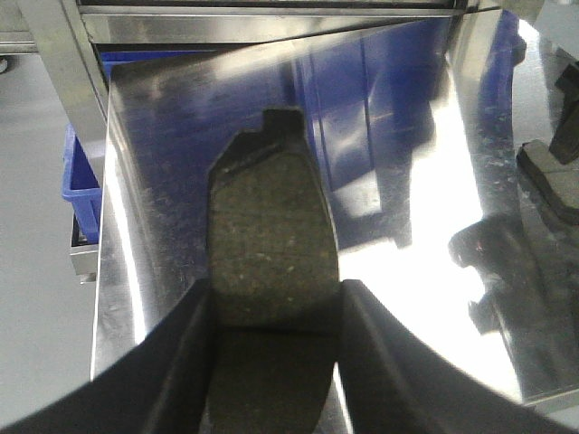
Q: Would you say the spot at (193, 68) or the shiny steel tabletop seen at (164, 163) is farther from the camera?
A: the spot at (193, 68)
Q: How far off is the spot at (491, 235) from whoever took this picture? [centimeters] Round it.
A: roughly 40 centimeters
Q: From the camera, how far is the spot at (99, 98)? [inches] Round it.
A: roughly 26 inches
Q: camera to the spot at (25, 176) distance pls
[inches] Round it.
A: roughly 66 inches
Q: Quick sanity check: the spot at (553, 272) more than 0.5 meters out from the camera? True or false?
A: false
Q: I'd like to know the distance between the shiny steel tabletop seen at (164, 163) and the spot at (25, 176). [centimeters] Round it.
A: roughly 146 centimeters
